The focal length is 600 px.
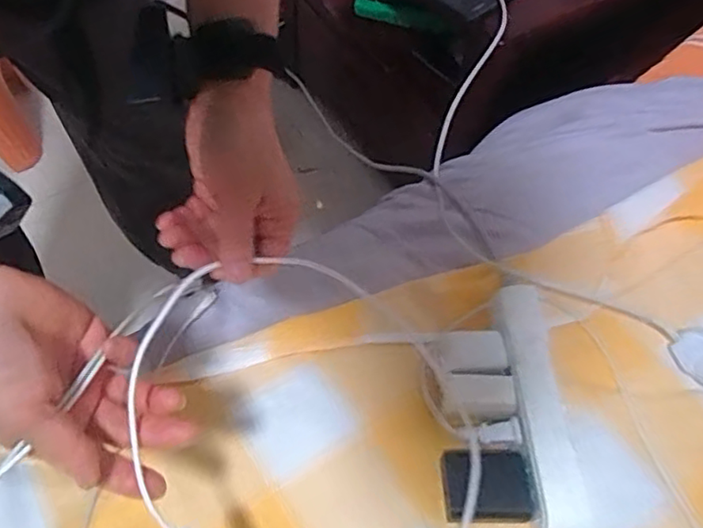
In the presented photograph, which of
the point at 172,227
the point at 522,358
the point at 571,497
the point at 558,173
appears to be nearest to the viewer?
the point at 172,227

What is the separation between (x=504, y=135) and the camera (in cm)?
70.1

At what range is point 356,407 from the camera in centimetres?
47.8

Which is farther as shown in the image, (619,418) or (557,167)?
(557,167)

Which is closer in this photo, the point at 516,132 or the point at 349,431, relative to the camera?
the point at 349,431

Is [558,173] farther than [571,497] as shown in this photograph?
Yes

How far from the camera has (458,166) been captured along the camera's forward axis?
2.229ft

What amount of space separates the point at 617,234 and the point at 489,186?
0.133 meters

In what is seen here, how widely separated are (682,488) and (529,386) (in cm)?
12.6

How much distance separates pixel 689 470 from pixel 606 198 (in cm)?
22.4

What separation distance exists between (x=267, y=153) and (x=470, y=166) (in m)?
0.363

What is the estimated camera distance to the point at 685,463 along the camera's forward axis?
474 mm

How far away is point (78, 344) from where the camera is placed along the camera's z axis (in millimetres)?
342

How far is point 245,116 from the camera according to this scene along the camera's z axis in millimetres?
349

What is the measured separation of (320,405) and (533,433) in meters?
0.152

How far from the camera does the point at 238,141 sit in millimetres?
350

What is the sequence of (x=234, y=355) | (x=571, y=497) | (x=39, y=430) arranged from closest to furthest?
(x=39, y=430) → (x=571, y=497) → (x=234, y=355)

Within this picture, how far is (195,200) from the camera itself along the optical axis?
0.398m

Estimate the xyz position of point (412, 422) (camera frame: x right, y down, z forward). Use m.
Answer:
(0.043, 0.115, 0.474)

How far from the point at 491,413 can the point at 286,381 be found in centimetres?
15.4

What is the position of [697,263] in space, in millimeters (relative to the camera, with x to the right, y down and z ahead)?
(285, -4, 540)

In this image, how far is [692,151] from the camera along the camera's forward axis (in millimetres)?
591

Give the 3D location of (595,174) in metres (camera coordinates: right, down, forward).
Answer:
(0.230, -0.089, 0.598)
